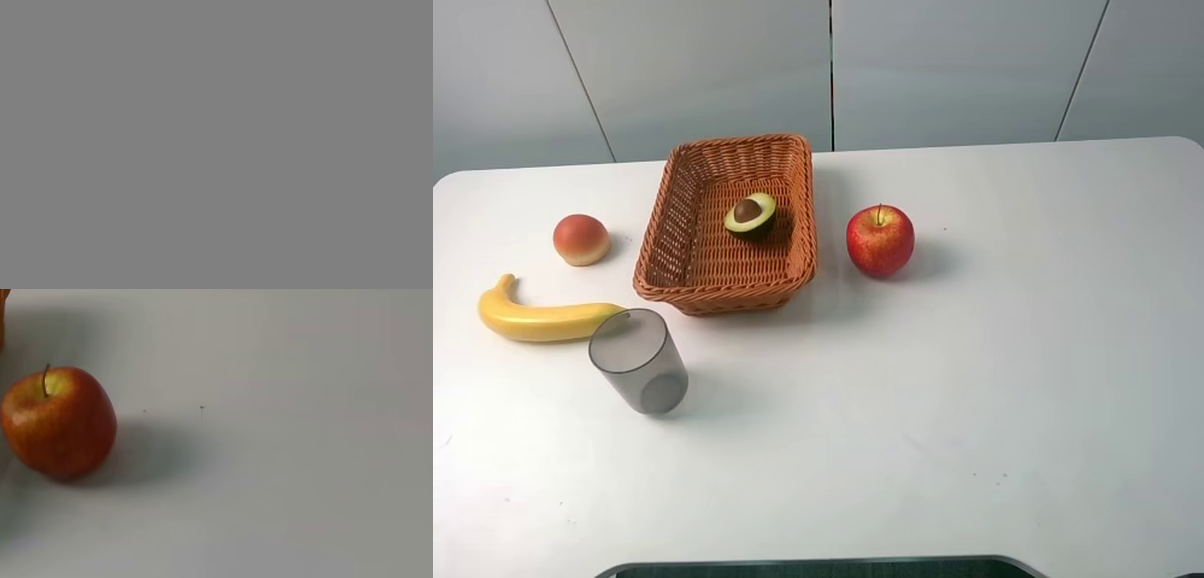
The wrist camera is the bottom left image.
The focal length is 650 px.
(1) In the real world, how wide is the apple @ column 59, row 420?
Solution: about 7.8 centimetres
